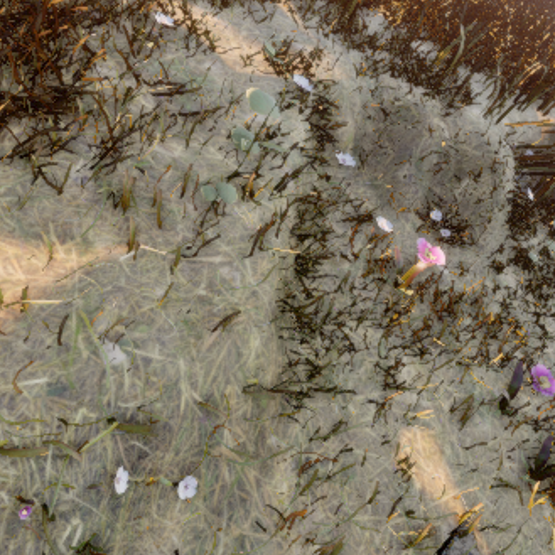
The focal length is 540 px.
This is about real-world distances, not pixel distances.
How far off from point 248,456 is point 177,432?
1.61ft

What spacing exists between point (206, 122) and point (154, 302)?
224 cm

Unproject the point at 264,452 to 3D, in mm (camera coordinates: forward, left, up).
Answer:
(4375, 73, -1257)

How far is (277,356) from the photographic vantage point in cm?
468

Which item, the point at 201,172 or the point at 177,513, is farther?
the point at 201,172

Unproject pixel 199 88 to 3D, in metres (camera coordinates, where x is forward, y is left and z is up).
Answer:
(4.95, 0.73, 1.80)

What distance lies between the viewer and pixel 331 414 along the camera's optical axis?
5.15 metres

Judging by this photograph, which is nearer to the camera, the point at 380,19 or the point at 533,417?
the point at 533,417

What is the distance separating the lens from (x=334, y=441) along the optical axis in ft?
16.4

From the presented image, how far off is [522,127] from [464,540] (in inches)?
302

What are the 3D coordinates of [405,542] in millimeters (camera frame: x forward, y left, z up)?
(4595, -1030, -2008)

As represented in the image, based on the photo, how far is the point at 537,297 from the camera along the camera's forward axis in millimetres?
7480

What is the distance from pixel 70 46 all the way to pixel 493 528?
19.2 ft

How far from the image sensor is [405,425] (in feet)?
17.7

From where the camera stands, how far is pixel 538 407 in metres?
6.42

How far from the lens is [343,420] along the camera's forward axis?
16.9ft

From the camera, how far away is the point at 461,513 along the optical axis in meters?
5.10

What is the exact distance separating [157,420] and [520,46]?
45.5 ft

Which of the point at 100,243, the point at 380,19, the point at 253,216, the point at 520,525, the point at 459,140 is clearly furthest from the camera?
the point at 380,19

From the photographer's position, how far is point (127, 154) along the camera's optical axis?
4.42m

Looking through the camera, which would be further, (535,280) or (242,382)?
(535,280)

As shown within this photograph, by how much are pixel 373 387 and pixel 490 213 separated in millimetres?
3776

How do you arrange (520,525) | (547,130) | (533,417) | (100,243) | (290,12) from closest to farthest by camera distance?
(100,243) → (520,525) → (533,417) → (290,12) → (547,130)
